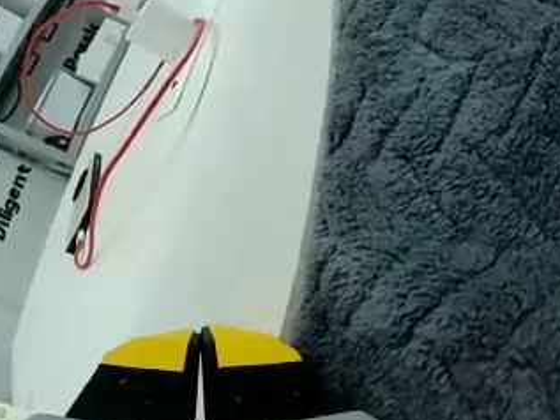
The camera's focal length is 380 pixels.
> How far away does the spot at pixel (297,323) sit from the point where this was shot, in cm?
The depth is 10.4 cm.
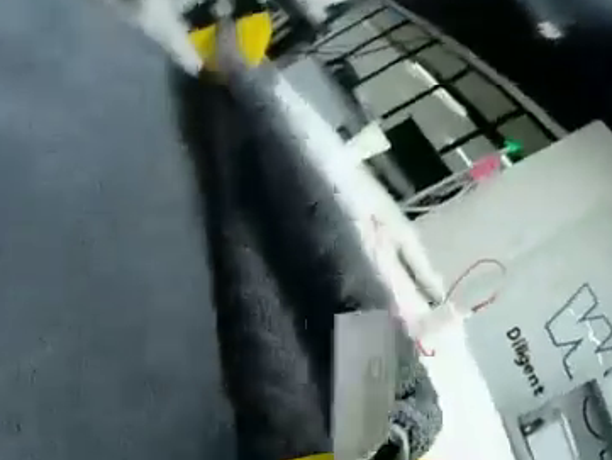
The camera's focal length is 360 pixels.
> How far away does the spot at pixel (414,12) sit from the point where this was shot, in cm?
The depth is 479.1 cm.
